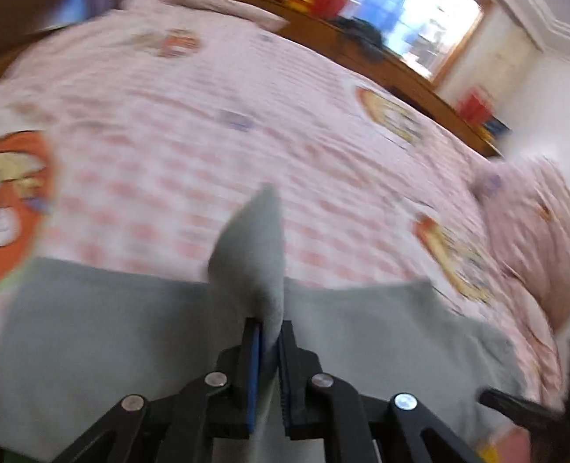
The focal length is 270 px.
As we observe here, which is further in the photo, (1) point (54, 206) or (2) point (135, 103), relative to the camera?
(2) point (135, 103)

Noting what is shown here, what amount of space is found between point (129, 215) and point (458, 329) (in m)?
0.39

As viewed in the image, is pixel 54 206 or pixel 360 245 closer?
pixel 54 206

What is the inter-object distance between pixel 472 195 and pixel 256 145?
3.102 feet

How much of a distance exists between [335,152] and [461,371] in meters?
0.40

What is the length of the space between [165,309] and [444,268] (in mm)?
423

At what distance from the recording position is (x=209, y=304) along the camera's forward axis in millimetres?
169

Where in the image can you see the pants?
(255, 239)

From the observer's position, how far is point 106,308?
5.36 inches

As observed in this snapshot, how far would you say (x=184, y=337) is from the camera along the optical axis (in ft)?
0.49

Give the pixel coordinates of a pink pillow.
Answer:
(540, 221)

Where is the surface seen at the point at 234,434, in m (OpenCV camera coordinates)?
(-0.013, 0.056, 0.058)

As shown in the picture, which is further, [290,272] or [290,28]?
[290,28]

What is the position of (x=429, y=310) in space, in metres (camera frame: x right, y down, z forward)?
(0.170, 0.087, 0.272)

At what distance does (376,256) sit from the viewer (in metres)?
0.31

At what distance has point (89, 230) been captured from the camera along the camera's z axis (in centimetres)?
16.5

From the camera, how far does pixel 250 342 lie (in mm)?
93

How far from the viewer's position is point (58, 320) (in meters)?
0.12

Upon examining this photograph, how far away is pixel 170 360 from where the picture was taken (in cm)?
13.8
